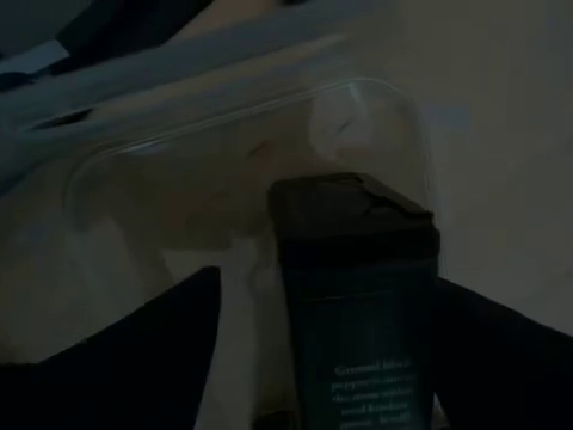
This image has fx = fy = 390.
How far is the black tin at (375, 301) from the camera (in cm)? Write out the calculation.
Actual span ≈ 3.0 cm
Opposite edges: (287, 301), (430, 301)
Span in the image = 430 - 287 = 143 px
Distance from the camera = focal length * actual span / span in the image = 390 * 3.0 / 143 = 8.2 cm
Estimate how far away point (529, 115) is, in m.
0.127
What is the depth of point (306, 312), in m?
0.082
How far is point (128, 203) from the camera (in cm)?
12.7
